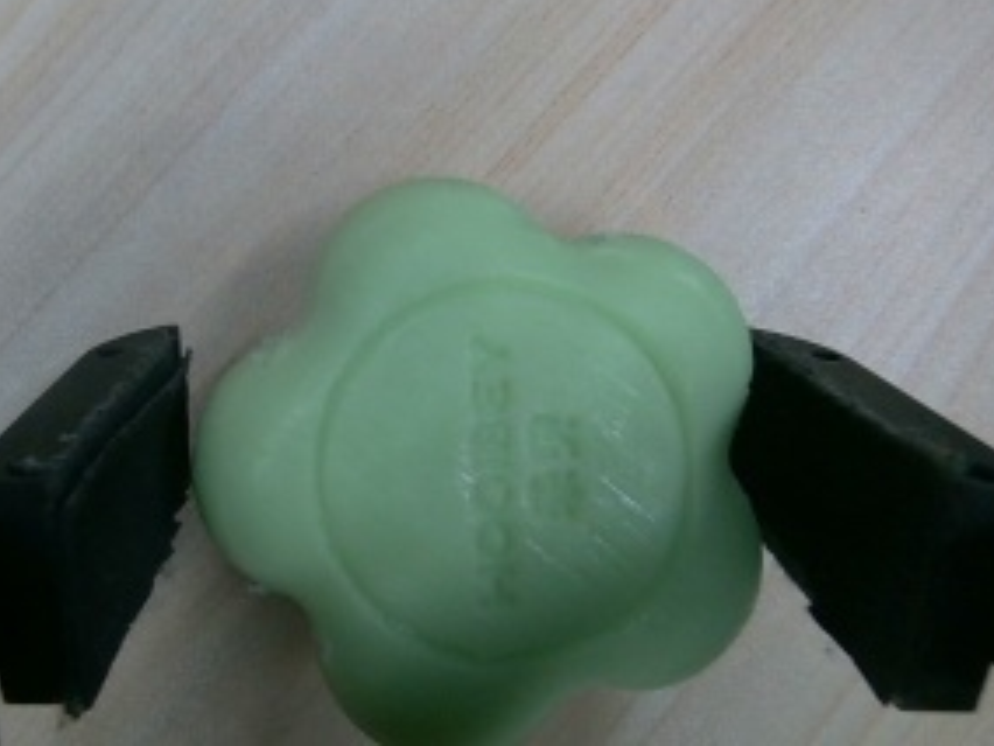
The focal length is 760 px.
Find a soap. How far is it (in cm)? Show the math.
Location: (463, 481)
Edges: (196, 471), (724, 452)
Size in pixels = √((724 - 196)² + (471 - 452)²) = 528 px
Real size ≈ 5.4 cm
Distance = focal length × real size / size in pixels = 760 × 5.4 / 528 = 7.8 cm
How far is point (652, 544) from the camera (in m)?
0.073
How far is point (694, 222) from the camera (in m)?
0.117
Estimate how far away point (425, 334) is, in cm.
7.2
